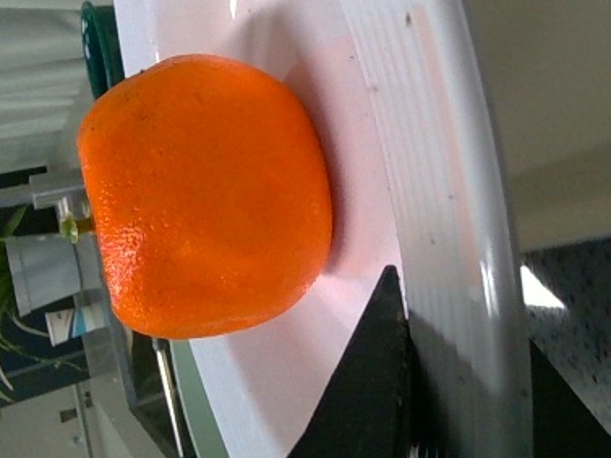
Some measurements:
**Is the orange at <201, 154> narrow enough relative to a 9cm gripper opening?**
yes

**For the orange at <201, 154> to end up horizontally centred in the image, which way sideways does it need to move?**
right

